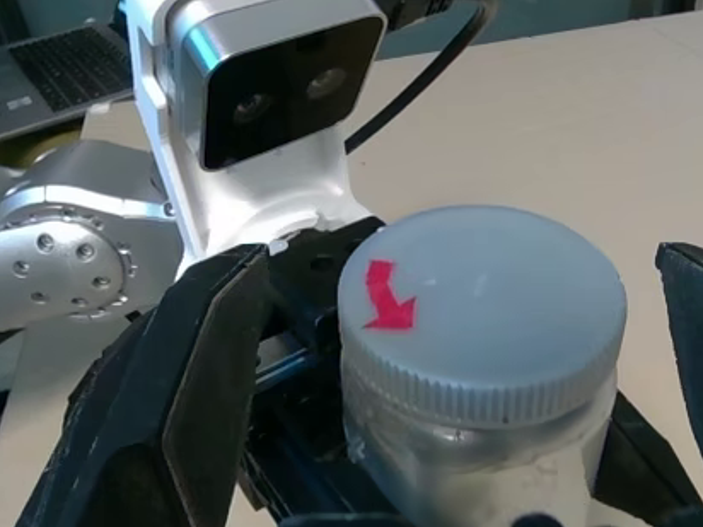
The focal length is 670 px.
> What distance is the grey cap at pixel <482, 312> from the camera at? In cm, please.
About 12.0 centimeters
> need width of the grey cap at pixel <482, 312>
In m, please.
About 0.051 meters
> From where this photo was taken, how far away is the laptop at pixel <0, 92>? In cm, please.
About 69.7 centimeters
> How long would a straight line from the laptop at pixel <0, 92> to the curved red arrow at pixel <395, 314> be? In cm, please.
About 72.9 centimeters
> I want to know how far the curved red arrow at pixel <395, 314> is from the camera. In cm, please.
About 12.2 centimeters
